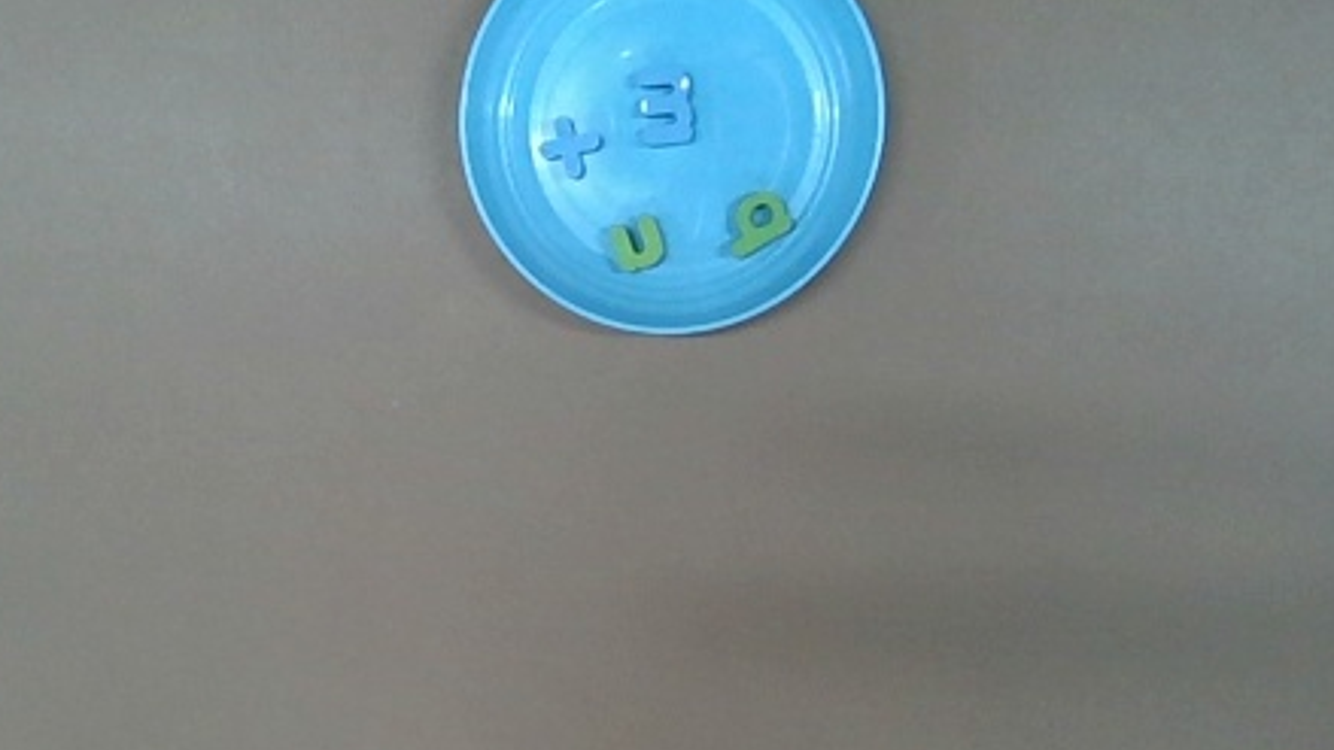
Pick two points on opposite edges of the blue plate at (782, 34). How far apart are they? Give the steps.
True size ≈ 20.0 cm
Edge pixels: (460, 118), (885, 118)
Size in pixels = 885 − 460 = 425 px
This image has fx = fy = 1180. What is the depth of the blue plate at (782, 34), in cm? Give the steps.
Depth = focal length × true size / size in pixels = 1180 × 20.0 / 425 = 55.5 cm
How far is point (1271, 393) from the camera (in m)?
0.58
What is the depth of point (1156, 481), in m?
0.59
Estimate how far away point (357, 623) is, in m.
0.63
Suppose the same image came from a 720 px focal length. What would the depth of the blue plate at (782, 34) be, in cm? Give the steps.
Depth = focal length × true size / size in pixels = 720 × 20.0 / 425 = 33.9 cm
